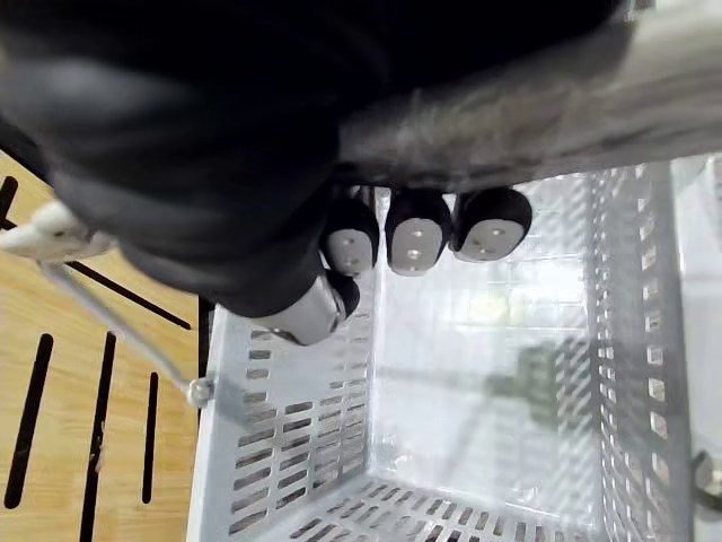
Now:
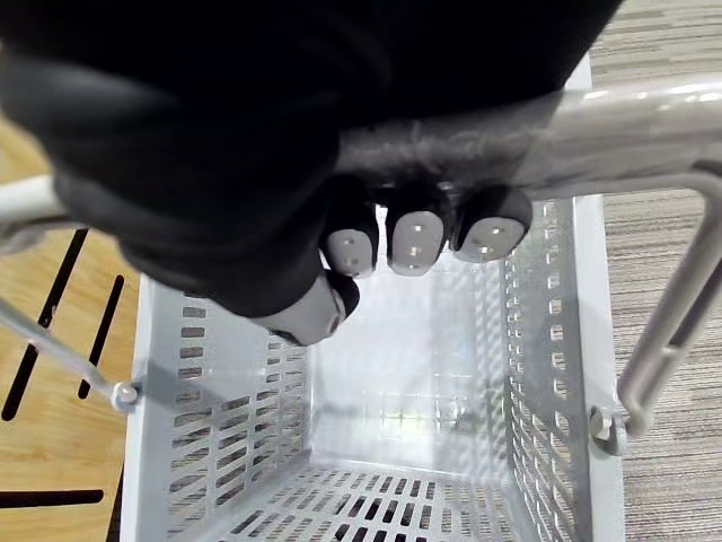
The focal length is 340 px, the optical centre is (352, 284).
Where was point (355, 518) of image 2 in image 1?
out of view
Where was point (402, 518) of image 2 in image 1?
out of view
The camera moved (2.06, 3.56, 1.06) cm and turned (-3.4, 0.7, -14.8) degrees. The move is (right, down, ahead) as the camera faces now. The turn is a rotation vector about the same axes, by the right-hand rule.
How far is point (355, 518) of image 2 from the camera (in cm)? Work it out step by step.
Match in image 1: out of view, so can't triangulate
Depth by eye ≈ 26.8 cm
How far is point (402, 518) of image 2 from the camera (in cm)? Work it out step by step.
Match in image 1: out of view, so can't triangulate
Depth by eye ≈ 26.9 cm
